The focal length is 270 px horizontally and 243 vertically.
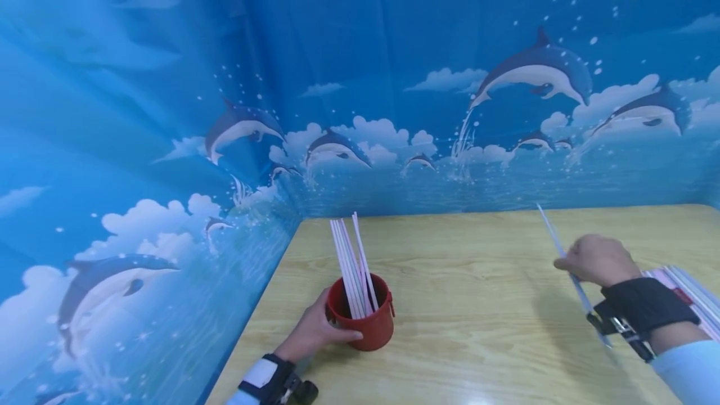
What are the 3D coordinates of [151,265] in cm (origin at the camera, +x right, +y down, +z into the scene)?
(-31.3, 10.4, 39.9)

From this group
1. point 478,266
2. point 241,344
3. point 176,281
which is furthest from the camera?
point 478,266

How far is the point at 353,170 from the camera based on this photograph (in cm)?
64.8

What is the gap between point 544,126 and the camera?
511 millimetres

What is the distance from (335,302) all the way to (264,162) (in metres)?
0.375

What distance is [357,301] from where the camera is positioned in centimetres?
44.8

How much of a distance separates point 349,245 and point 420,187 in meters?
0.292

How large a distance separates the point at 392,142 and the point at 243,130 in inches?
12.04

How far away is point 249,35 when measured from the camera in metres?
0.458

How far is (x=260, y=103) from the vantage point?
546 mm

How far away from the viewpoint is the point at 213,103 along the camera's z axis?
1.530 feet

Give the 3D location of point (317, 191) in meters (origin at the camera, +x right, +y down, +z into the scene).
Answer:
(-0.116, -0.033, 0.712)

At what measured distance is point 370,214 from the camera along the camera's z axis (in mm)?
760

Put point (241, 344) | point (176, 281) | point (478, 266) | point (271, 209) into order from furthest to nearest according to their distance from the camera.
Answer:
point (271, 209)
point (478, 266)
point (241, 344)
point (176, 281)

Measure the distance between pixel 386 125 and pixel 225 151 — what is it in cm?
32.5

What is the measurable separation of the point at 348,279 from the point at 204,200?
1.026ft

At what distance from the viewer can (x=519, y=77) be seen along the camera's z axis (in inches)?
17.83

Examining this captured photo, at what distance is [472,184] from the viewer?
2.083 ft

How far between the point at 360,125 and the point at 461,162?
0.785 feet

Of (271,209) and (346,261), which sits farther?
(271,209)

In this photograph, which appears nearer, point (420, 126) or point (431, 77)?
point (431, 77)

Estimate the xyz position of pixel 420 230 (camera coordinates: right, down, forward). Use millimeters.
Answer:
(153, 79, 688)

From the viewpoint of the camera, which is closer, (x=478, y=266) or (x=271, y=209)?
(x=478, y=266)
